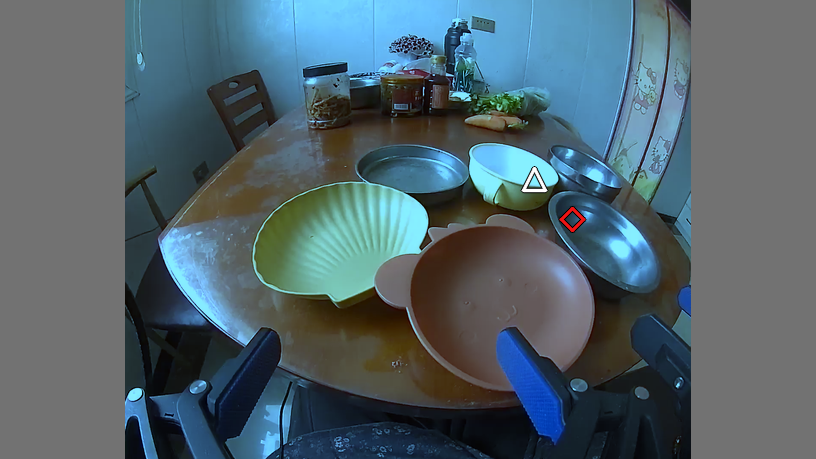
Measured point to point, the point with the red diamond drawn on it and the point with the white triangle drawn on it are 80 millimeters apart.
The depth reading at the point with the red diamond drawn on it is 258 millimeters.
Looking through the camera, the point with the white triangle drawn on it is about 313 millimeters away.
